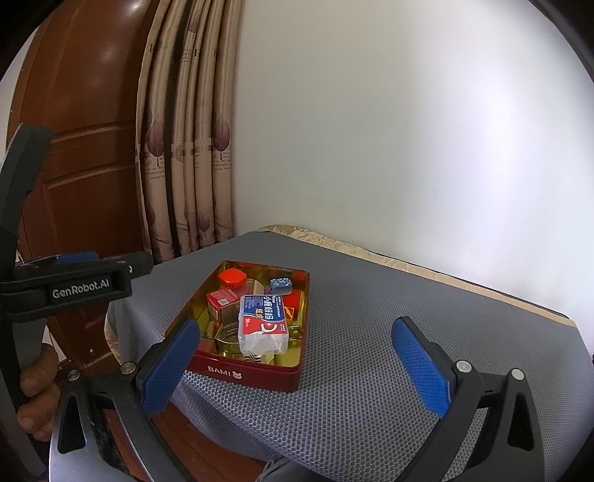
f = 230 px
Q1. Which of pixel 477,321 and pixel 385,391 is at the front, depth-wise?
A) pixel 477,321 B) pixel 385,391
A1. B) pixel 385,391

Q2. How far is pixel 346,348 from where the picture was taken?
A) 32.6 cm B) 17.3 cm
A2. A) 32.6 cm

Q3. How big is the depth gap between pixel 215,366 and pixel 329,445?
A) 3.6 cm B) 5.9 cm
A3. B) 5.9 cm

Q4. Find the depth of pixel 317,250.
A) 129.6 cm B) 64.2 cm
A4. B) 64.2 cm

